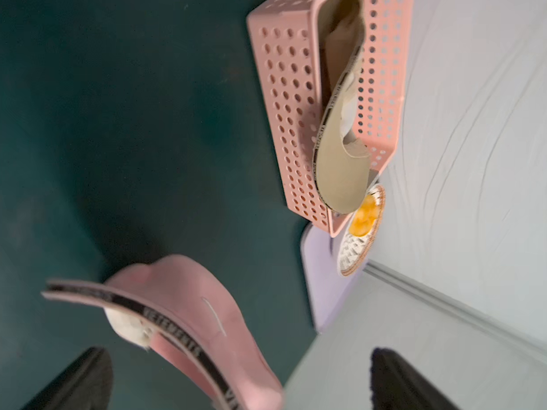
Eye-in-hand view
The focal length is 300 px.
Q1. Looking at this frame, how far are the fingertips from the pink basket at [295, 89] in centimeters?
A1. 25.5 cm

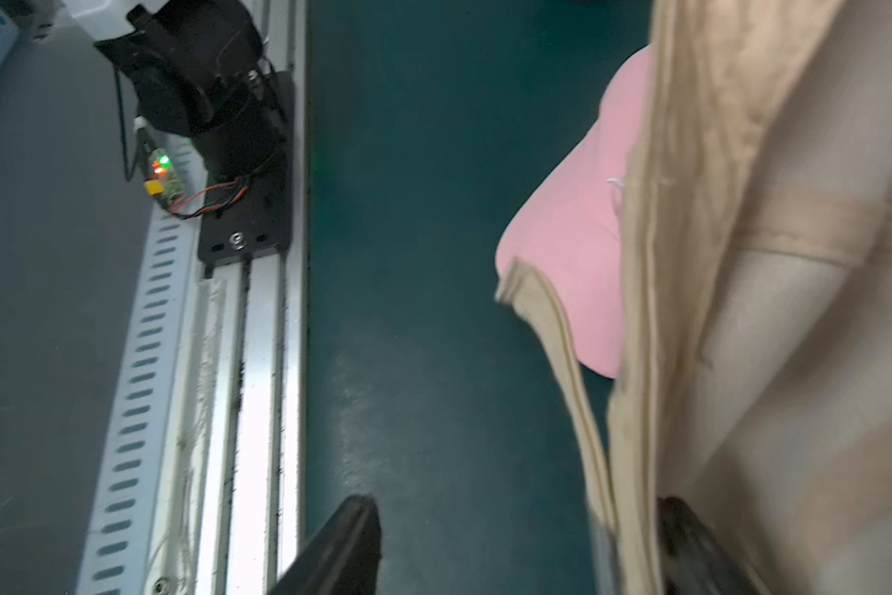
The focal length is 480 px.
Q2. Looking at this frame, how far are the fingertips from the pink cap at [565, 227] in centimeters?
A2. 29.9 cm

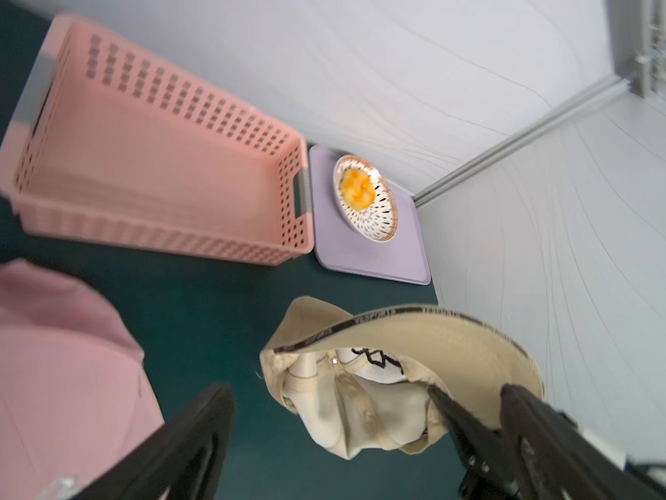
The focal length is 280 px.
Q3. Looking at this frame, how far are the fingertips from the pink basket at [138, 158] in centimeters?
A3. 42.5 cm

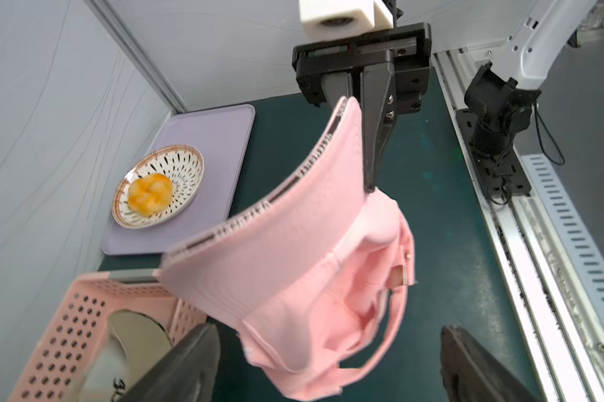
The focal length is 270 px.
Q4. Looking at this frame, how far are the fingertips from the pink baseball cap in centimeters?
A4. 5.4 cm

